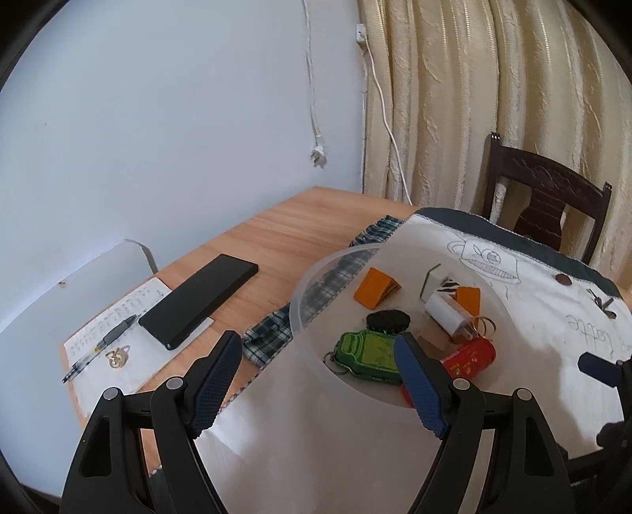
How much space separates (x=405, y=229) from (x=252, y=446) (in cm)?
37.2

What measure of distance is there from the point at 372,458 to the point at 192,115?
500 millimetres

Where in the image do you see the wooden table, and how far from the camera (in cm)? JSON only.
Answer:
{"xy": [300, 225], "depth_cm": 43.5}

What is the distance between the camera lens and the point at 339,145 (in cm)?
68.0

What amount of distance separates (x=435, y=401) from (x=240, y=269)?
28.3 centimetres

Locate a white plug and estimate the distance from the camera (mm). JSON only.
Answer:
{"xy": [319, 155], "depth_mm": 605}

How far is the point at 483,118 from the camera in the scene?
44.1 cm

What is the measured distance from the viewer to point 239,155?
0.43m

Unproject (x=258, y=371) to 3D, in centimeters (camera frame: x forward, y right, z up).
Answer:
(18.9, -4.8, -8.7)

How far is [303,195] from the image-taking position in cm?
57.8

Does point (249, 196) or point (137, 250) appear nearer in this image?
point (137, 250)

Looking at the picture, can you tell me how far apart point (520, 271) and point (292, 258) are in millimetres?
375

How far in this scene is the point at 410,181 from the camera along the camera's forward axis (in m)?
0.71

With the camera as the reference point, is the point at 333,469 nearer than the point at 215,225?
Yes

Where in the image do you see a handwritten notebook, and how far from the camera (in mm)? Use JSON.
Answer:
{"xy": [118, 344], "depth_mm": 203}

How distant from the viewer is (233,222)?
0.47m

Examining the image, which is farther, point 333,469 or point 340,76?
point 340,76

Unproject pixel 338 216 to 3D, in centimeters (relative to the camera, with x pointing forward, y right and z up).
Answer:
(46.5, 4.5, 10.3)

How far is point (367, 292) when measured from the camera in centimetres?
25.8

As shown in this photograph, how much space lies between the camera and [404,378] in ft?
0.31

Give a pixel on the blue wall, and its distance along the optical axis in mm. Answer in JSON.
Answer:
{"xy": [157, 118], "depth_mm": 267}

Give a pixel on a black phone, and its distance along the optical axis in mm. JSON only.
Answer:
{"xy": [199, 300], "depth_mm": 258}
